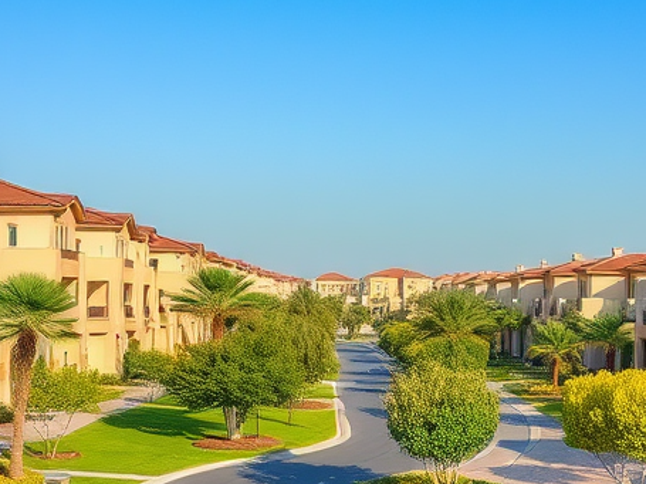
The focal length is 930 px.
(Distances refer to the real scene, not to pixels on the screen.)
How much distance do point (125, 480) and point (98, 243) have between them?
28.7 m

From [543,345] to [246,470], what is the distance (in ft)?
97.6

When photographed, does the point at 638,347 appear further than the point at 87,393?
Yes

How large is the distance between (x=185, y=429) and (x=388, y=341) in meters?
35.9

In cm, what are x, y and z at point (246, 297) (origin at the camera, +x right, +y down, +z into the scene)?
(-480, 365, 6130)

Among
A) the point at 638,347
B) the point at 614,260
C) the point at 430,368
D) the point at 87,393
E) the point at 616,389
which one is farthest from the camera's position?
the point at 614,260

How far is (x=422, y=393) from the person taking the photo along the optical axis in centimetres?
2289

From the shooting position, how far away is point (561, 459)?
3216 cm

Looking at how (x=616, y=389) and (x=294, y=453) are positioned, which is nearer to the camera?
(x=616, y=389)

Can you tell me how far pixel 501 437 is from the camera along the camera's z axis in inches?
1489

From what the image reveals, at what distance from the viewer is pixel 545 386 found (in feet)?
184

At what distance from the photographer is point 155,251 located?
6991cm

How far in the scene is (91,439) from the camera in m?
36.1

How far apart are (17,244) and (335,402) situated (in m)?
18.2

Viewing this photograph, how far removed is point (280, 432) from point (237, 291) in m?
18.0

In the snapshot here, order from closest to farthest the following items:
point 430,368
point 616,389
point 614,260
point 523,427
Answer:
point 616,389, point 430,368, point 523,427, point 614,260

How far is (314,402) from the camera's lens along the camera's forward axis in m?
51.7

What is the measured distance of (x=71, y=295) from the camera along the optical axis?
29228 mm

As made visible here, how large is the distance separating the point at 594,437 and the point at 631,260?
50470 mm

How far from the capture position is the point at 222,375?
114ft

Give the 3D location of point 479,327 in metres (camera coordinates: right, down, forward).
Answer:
(9.18, 5.03, 54.23)

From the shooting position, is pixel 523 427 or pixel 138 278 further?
pixel 138 278

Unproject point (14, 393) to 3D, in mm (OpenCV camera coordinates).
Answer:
(-8685, 4406, 27927)
